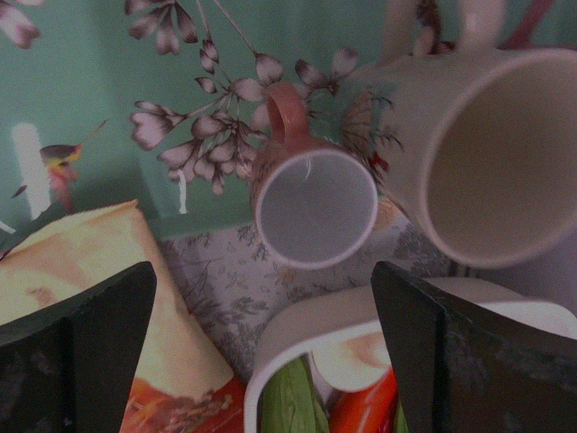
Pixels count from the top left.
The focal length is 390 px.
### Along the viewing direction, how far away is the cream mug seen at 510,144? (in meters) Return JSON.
{"result_m": 0.200}

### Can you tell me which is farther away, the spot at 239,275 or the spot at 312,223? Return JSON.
{"result": "spot at 239,275"}

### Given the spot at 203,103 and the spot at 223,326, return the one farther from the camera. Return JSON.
{"result": "spot at 223,326"}

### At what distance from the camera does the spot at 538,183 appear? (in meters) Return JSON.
{"result_m": 0.187}

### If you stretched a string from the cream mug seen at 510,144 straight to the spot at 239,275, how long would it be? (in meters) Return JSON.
{"result_m": 0.212}

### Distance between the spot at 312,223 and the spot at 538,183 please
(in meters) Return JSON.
{"result_m": 0.116}

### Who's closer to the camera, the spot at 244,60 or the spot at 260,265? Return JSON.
{"result": "spot at 244,60"}

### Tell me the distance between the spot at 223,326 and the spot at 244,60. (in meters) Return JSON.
{"result_m": 0.217}

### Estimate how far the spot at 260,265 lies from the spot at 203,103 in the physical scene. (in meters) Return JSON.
{"result_m": 0.137}

